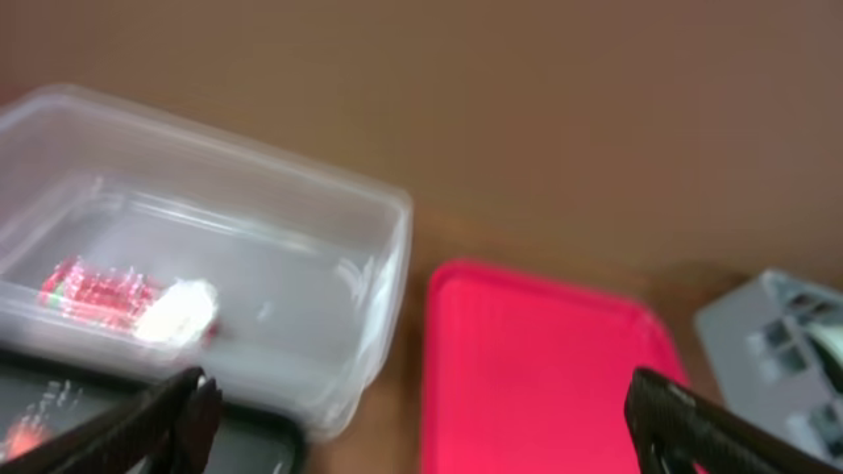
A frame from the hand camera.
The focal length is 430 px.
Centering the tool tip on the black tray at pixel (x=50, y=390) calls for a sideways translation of 10 in left.
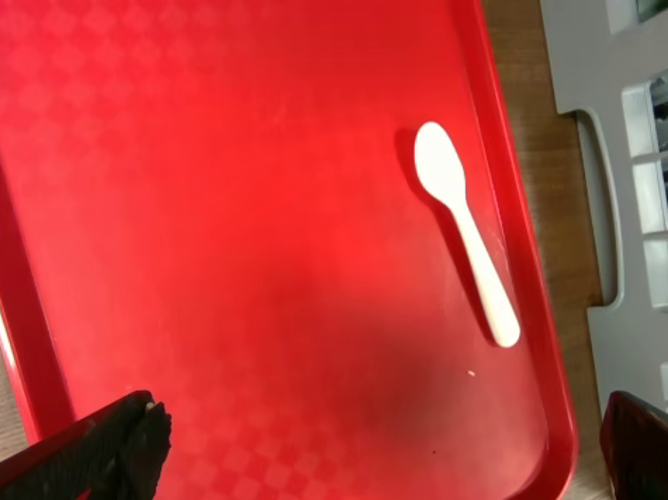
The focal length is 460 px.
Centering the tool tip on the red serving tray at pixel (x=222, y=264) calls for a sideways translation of 3 in left.
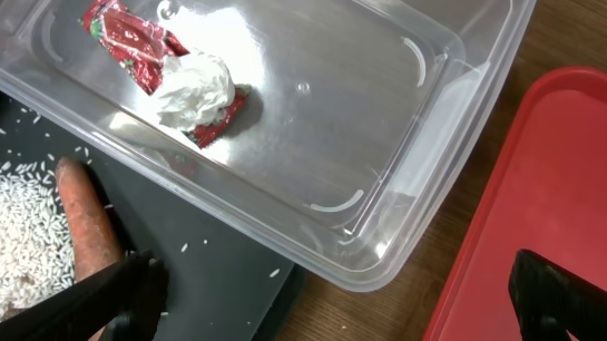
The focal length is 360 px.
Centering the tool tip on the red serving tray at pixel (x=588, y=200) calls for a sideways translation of 7 in right.
